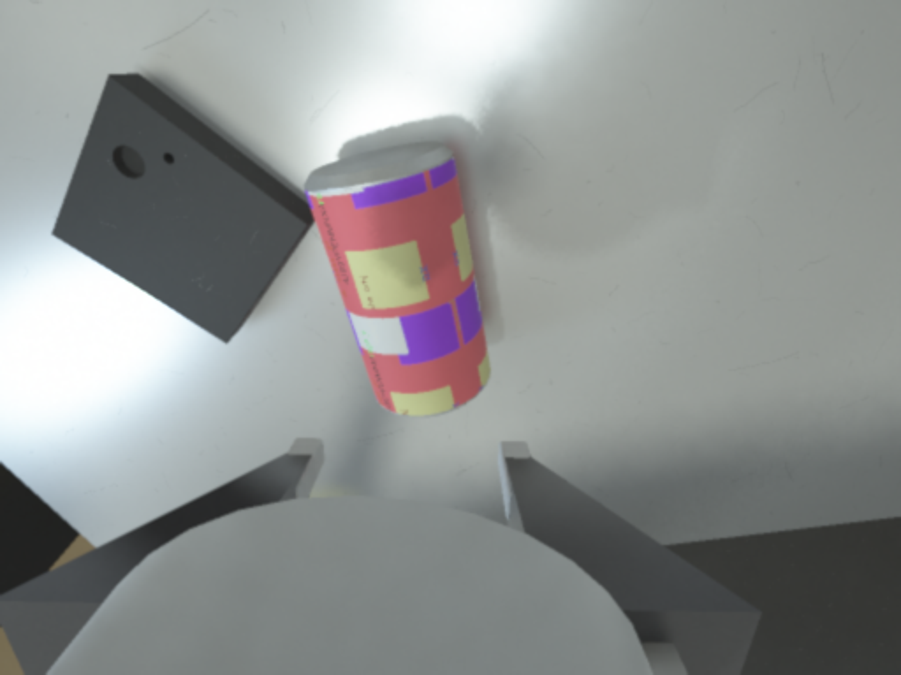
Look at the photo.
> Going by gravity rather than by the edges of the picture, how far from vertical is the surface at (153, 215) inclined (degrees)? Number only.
90
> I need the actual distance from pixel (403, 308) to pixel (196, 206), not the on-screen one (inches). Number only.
4.8
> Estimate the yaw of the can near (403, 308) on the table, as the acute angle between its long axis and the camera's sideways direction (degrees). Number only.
79
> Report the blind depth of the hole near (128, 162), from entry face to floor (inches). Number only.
0.3
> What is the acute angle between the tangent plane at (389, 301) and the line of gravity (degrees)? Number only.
87
